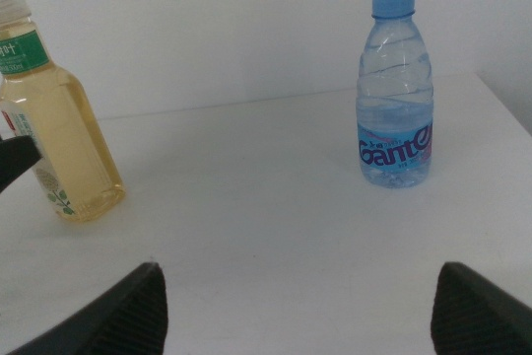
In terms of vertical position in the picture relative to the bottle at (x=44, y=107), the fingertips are further down.
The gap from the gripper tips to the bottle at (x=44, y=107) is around 33.4 centimetres.
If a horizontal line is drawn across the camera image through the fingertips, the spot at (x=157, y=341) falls below it.
